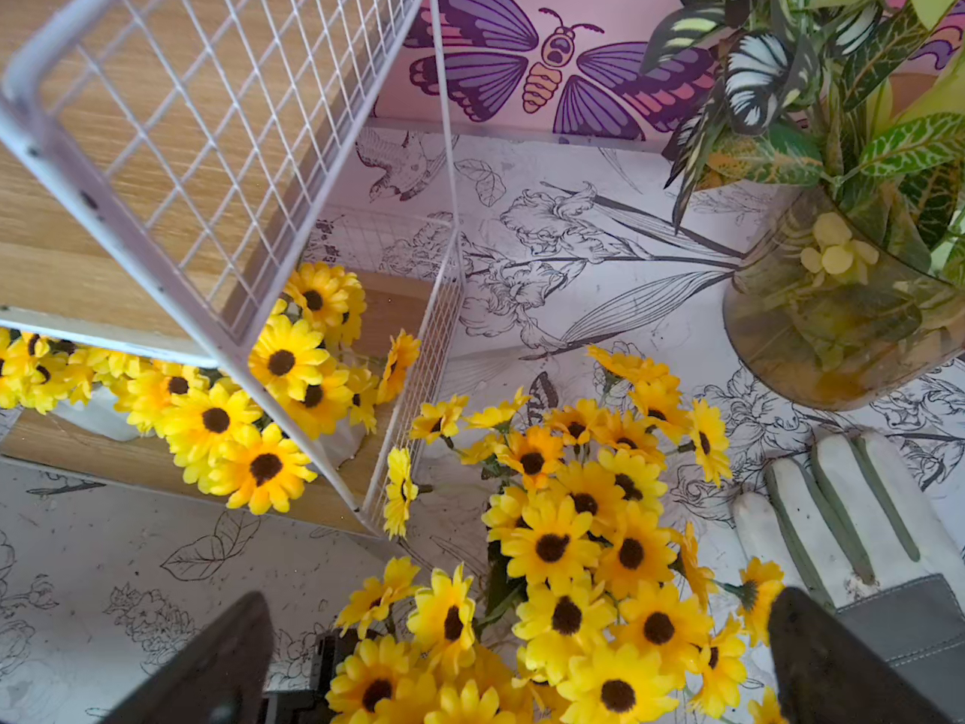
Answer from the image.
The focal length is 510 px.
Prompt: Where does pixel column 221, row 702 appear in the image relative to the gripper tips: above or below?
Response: In the image, pixel column 221, row 702 is below the gripper tips.

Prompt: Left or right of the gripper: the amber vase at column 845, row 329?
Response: The amber vase at column 845, row 329 lies to the gripper's right.

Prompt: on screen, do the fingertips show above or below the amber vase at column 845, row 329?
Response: The fingertips appear below the amber vase at column 845, row 329 in the image.

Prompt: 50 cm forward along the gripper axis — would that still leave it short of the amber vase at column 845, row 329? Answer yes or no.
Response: No.

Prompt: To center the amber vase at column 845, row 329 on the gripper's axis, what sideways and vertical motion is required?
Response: It's 20.6 cm to the right and 5.5 cm down in the gripper's frame.

